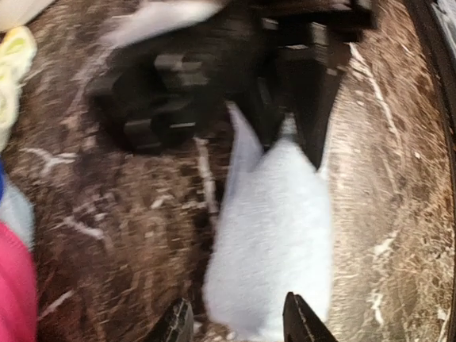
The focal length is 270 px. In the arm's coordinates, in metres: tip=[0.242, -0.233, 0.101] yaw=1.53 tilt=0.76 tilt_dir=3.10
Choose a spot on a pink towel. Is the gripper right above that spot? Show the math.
Pink towel: pixel (10, 274)
Where the gripper would land: (237, 298)
Gap right in the image ≈ -0.163 m
Gap up in the image ≈ -0.008 m (as if seen from straight overhead; perspective puts the point's pixel above the landing spot)
Image right, in the arm's axes = (cos(yaw), sin(yaw)) = (cos(1.53), sin(1.53)) = (0.041, 0.999)
Image up, in the arm's axes = (-sin(yaw), cos(yaw)) = (-0.999, 0.041)
Move = gap right × image right + gap up × image up = -0.163 × (0.041, 0.999) + (-0.008) × (-0.999, 0.041) = (0.001, -0.163) m
Target = tip + move = (0.242, -0.233) + (0.001, -0.163) = (0.243, -0.396) m
Length of the move = √(0.001² + (-0.163)²) = 0.163 m
Lined up (within 0.02 m)? 0.163 ≥ 0.02, so no
